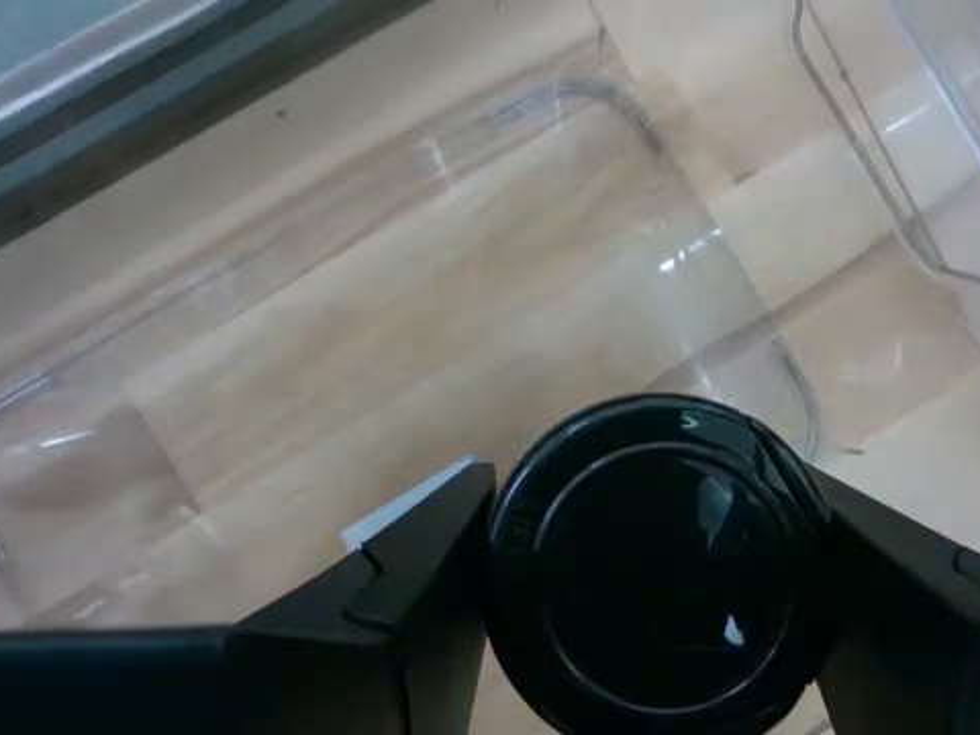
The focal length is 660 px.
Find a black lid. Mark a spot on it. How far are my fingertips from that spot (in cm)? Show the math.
Where the fingertips would meet: at (643, 489), depth ≈ 11.0 cm
Black lid: at (660, 523), depth ≈ 7.9 cm
Forward = object depth − fingertip depth = 7.9 − 11.0 = -3.1 cm
Right of the fingertips ≈ -0.1 cm
Down from the fingertips ≈ -0.1 cm
Distance = √(forward² + right² + down²) = √((-3.1)² + (-0.1)² + (-0.1)²) = 3.1 cm
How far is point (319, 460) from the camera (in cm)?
19.2
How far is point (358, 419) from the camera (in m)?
0.193
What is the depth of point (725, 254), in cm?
20.0
